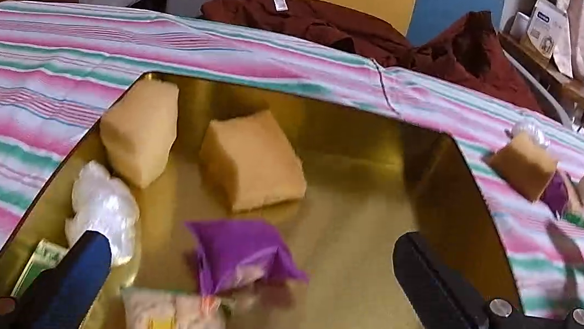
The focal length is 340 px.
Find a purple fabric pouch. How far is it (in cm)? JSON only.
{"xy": [239, 252], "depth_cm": 17.0}
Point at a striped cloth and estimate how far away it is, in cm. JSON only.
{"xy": [15, 63], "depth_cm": 34.2}
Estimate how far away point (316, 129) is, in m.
0.282
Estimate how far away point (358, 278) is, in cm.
20.0
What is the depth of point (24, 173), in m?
0.221
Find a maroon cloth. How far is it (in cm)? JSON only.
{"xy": [466, 55], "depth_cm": 81.8}
